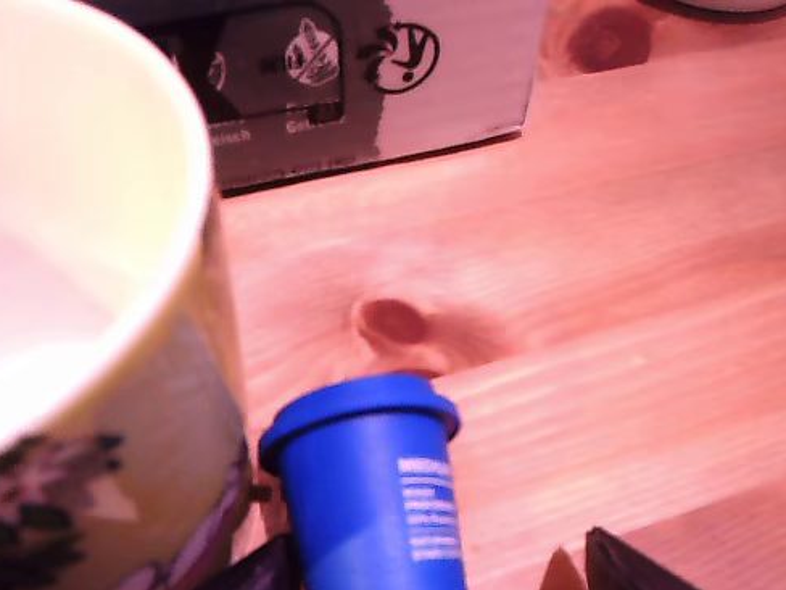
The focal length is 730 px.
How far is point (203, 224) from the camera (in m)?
0.075
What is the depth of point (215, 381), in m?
0.090
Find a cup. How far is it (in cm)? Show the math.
Pixel: (358, 452)
Endpoints: (293, 531), (454, 500)
Size in the image = √((454 − 293)² + (531 − 500)²) = 164 px
True size ≈ 2.7 cm
Distance from the camera = focal length × true size / size in the image = 730 × 2.7 / 164 = 12.0 cm
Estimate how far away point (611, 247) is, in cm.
18.8
